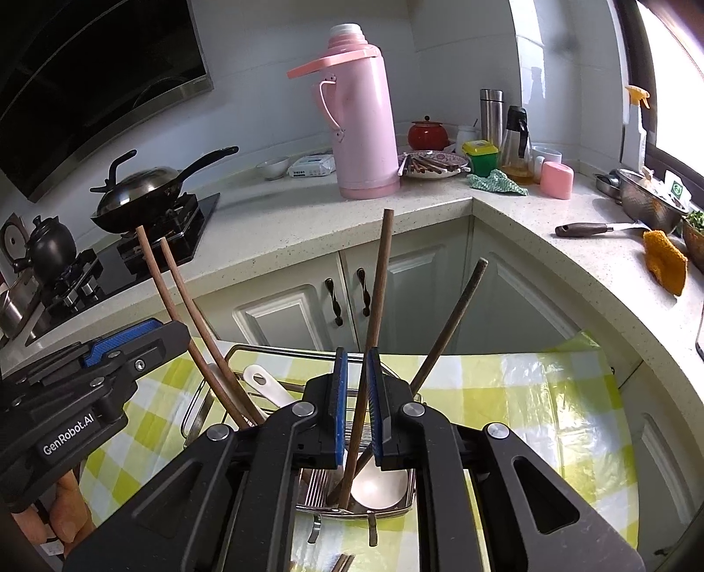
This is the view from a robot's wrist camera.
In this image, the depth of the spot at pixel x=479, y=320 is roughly 644 mm.
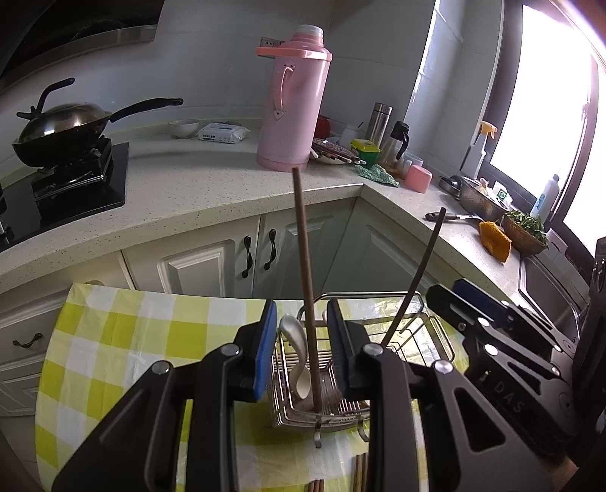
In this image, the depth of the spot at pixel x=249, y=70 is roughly 726 mm.
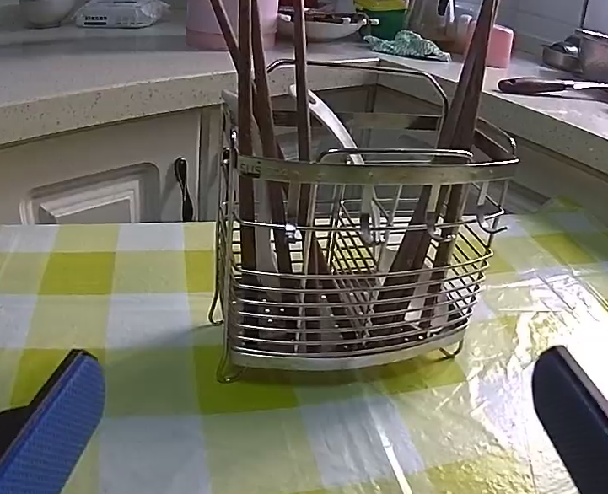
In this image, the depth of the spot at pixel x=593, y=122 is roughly 573 mm.
